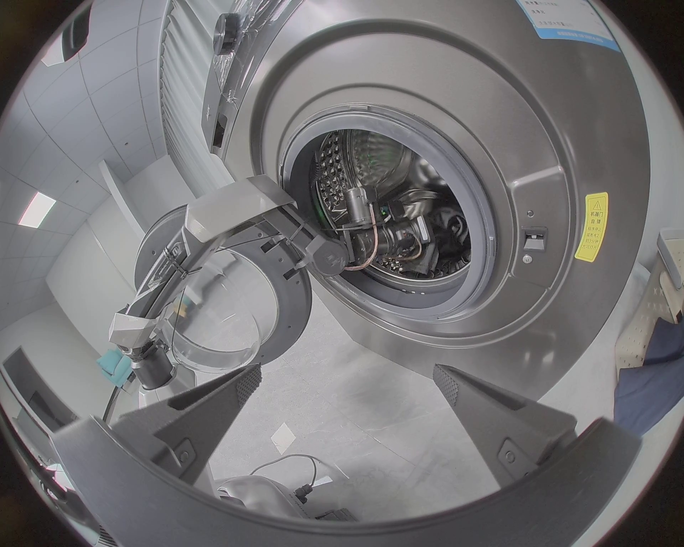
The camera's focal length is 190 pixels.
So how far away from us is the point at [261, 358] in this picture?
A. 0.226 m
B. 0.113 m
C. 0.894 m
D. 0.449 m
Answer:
D
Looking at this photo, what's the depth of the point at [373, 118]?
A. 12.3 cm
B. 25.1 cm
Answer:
A
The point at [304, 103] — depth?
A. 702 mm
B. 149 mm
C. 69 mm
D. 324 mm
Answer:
B
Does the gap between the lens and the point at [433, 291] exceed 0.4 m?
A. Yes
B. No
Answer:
B
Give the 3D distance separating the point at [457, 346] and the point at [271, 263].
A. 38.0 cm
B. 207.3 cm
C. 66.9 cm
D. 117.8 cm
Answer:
A
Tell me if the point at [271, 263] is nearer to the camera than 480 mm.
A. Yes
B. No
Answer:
A
